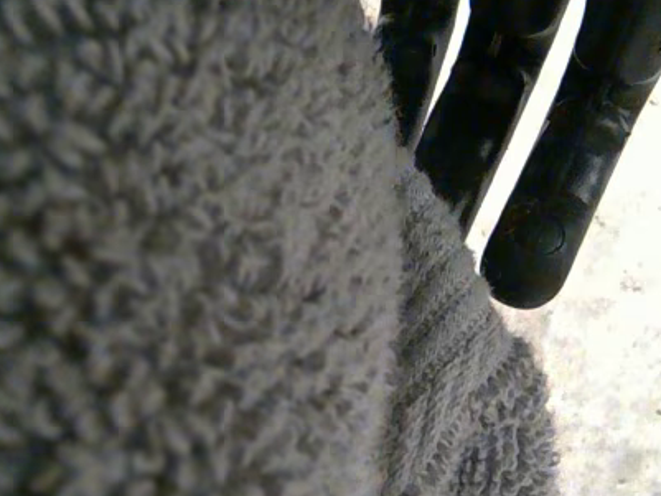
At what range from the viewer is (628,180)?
678 mm

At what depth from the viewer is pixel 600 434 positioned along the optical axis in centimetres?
59.2

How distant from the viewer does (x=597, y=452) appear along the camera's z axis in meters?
0.586

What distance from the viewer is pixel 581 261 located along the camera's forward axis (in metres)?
0.663

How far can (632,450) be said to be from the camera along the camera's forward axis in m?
0.577
